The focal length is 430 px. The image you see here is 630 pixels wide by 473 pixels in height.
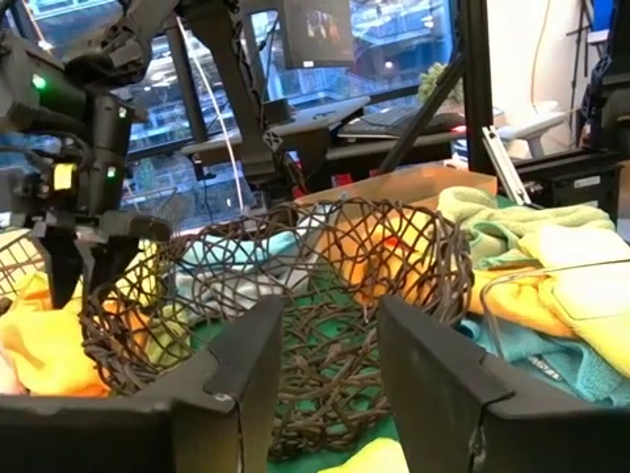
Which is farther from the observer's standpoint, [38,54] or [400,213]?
[400,213]

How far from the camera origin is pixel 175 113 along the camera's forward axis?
3.321m

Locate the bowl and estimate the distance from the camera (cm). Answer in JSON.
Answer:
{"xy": [289, 284], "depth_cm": 50.1}

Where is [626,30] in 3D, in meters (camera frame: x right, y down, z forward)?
(0.497, -0.329, 0.722)

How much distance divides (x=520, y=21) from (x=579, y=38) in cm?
36.3

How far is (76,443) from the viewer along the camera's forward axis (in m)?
0.034

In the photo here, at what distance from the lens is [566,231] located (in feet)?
1.316

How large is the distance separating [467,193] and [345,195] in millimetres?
219

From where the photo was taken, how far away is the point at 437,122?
3.415ft

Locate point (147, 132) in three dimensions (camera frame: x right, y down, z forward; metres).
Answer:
(-1.341, -0.836, 3.301)

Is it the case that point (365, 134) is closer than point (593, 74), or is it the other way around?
point (593, 74)

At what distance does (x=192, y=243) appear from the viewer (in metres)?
0.447

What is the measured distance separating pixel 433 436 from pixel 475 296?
1.102ft

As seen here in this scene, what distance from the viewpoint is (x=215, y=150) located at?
1207 millimetres

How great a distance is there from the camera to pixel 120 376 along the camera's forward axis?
25.4 cm

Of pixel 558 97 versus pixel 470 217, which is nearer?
pixel 470 217

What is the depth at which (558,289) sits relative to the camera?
343mm

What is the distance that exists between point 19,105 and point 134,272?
0.174 m

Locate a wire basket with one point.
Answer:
(0,263)
